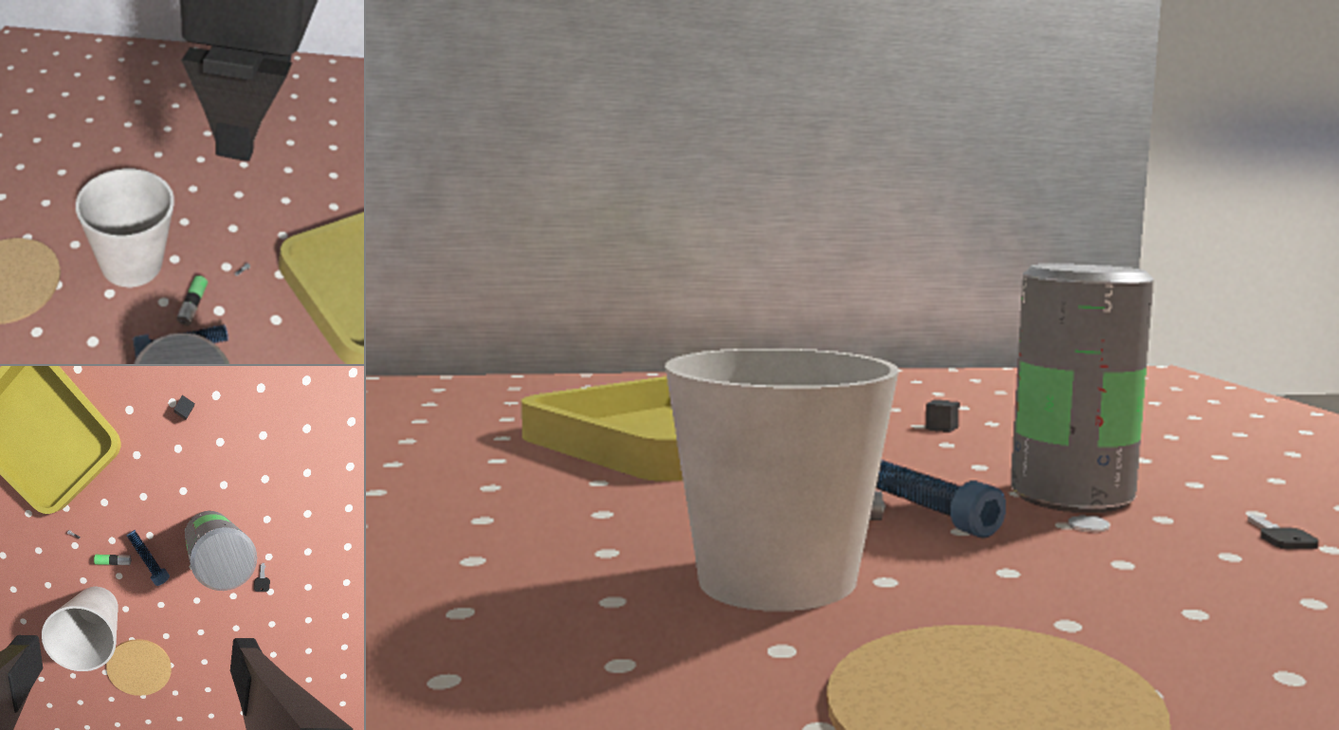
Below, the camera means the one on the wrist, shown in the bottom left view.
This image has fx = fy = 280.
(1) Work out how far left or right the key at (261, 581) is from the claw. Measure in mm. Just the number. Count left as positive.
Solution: -152
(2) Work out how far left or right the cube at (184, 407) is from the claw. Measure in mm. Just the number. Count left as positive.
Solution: -34
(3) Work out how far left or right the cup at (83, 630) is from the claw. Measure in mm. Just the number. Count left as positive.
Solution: 108
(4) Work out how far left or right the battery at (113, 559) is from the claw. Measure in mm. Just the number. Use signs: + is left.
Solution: 61
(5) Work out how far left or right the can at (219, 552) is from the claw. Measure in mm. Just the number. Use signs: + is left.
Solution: -64
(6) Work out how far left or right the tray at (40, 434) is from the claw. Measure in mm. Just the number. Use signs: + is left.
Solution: 149
